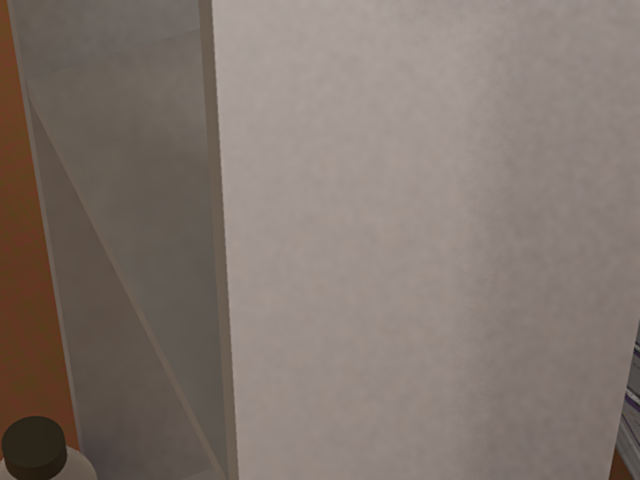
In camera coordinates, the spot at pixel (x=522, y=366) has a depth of 0.665m.
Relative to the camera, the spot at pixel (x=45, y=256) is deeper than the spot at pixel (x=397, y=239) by 0.579m.
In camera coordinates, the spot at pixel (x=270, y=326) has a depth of 0.588m.
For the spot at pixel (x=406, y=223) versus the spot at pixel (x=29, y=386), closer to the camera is the spot at pixel (x=406, y=223).
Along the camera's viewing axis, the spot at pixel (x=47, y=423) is 0.923m out.
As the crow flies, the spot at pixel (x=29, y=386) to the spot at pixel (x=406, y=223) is 0.559m.
